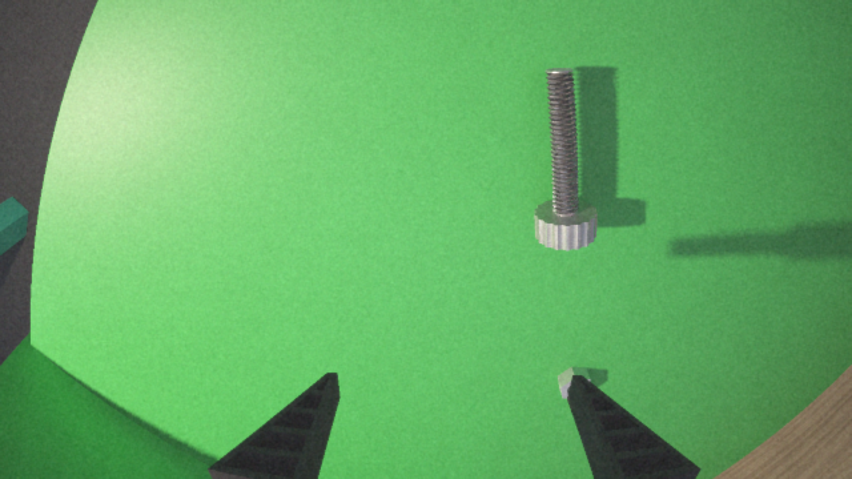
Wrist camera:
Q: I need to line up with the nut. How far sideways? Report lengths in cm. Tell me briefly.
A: Approximately 10.1cm right.
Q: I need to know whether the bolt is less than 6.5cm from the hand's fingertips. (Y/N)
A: N.
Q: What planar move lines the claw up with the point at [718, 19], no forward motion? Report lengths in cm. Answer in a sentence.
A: 17.0cm right and 17.0cm up should do it.
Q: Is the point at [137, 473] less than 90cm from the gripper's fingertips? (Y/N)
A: Y.
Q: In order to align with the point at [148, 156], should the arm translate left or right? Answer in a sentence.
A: That's left.
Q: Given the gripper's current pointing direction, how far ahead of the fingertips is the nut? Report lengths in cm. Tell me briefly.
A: Approximately 14.4cm.
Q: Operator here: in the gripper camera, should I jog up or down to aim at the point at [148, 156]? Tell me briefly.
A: Up, in its own frame.
